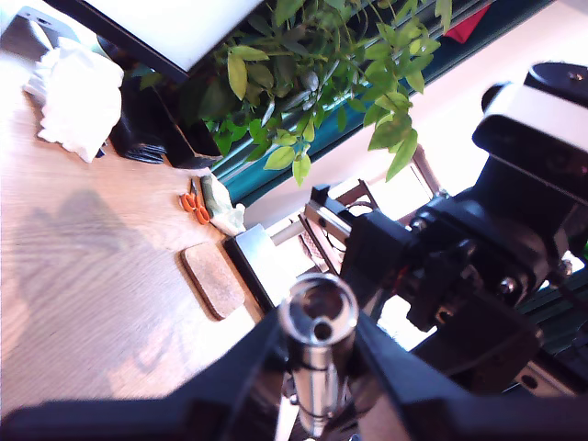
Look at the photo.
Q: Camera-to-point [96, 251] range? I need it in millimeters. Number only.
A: 377
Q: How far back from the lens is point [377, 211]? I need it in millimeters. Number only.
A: 197
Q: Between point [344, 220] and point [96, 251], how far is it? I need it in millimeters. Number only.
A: 258
